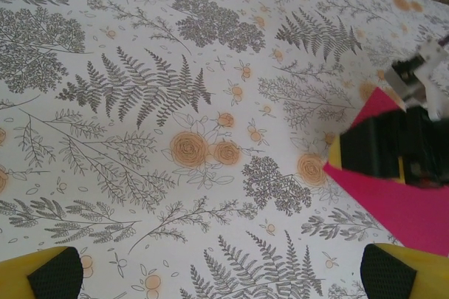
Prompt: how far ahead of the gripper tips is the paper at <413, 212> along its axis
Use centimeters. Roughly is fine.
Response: I'd say 21 cm.

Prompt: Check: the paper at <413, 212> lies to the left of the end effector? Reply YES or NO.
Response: NO.

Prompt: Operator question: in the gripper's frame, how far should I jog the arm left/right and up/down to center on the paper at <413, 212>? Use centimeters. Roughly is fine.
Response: It's 24 cm to the right and 15 cm down in the gripper's frame.

